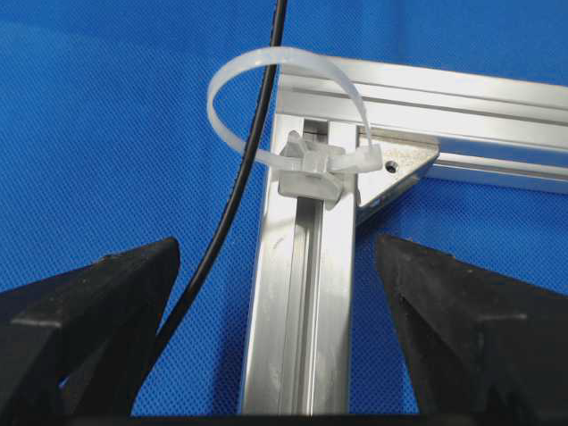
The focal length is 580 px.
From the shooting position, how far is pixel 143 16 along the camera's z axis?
0.784ft

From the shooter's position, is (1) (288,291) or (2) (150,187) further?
(2) (150,187)

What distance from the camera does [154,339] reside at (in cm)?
13.6

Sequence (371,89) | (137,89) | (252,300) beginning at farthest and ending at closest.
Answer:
(137,89) > (371,89) > (252,300)

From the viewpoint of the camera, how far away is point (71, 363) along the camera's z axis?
3.59 inches

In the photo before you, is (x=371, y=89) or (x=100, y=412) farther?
(x=371, y=89)

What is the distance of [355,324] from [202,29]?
0.134 meters

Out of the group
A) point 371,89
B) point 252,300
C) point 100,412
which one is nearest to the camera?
point 100,412

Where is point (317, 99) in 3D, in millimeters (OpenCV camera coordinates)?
(11, -37, 190)

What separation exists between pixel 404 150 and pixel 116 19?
0.432ft

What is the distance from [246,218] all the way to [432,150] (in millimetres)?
66

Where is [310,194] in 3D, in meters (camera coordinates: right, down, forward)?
(0.008, -0.006, 0.173)

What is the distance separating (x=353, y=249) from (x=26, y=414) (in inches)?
4.33

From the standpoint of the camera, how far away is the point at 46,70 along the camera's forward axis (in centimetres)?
22.4

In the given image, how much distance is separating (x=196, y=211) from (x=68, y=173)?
4.8 centimetres

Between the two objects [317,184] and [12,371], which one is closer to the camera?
[12,371]

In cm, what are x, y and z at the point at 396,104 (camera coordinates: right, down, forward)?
(3.7, -3.6, 19.1)

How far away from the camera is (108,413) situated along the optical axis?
0.374ft

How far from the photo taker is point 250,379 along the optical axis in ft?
0.506

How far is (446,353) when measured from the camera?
0.124 meters

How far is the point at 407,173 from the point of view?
0.612 ft

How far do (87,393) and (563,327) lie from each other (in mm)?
90

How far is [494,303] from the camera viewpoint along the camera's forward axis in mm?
99
